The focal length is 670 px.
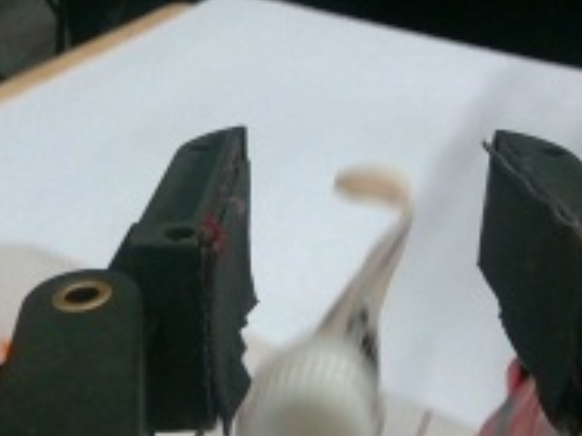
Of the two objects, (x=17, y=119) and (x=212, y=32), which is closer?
(x=17, y=119)

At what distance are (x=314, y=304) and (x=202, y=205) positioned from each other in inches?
10.27

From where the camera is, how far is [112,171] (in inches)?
16.75

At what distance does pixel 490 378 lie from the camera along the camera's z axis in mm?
307

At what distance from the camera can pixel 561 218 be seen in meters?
0.079

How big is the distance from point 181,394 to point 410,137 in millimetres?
420

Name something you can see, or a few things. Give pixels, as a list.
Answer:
- white-capped squeeze pouch (317, 409)

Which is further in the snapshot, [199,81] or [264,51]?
[264,51]

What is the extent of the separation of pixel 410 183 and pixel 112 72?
263 mm

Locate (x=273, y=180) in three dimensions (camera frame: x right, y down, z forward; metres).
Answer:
(-0.010, -0.024, 0.427)

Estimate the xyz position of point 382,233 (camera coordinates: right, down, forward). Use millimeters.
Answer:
(53, 8, 391)

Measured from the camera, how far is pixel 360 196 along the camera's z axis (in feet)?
1.370

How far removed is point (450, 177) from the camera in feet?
1.447

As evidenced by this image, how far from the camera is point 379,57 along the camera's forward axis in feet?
1.955

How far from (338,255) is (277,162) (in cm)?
10.1

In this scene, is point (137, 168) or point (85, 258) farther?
point (137, 168)

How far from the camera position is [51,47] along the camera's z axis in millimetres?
2042

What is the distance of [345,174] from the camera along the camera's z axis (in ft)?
1.431
